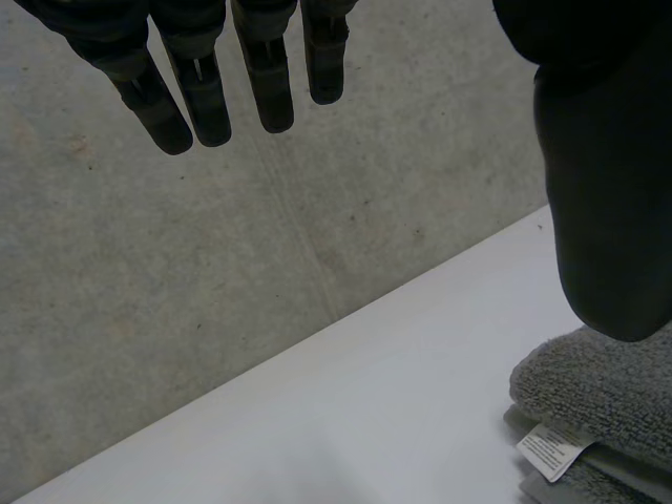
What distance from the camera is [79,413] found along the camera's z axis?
1.878 ft

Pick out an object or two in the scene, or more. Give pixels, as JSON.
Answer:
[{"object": "small white label", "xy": [551, 450]}]

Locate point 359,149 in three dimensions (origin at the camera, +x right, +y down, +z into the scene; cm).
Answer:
(4.0, -18.7, 72.7)

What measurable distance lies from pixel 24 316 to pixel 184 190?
27.0 cm

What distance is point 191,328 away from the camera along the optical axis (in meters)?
0.626

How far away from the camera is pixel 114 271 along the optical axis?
586 mm

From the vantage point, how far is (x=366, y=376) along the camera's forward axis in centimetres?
47.7

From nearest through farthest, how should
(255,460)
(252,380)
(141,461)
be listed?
1. (255,460)
2. (141,461)
3. (252,380)

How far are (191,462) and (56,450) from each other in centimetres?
25.7

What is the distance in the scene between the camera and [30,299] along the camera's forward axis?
549 mm

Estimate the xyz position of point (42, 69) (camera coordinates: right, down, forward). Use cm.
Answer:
(-39.6, -25.0, 54.9)

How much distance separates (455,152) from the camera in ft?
2.636

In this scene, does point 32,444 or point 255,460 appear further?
point 32,444

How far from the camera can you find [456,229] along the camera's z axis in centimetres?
80.7

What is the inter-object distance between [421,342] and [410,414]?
13.7cm

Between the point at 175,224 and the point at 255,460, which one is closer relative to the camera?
the point at 255,460

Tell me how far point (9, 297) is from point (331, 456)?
0.478 meters

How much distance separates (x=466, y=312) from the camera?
0.535 metres
